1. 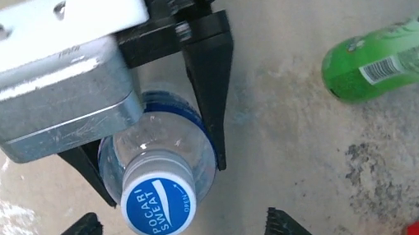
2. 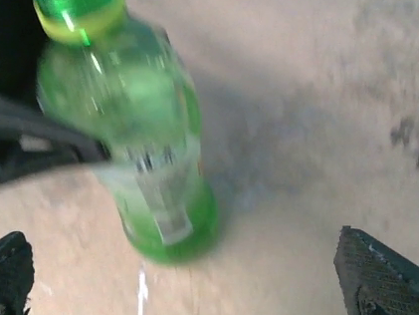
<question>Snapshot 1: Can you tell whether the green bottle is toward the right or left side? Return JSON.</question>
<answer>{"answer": "right"}</answer>
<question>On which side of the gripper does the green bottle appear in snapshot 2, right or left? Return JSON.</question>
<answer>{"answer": "left"}</answer>
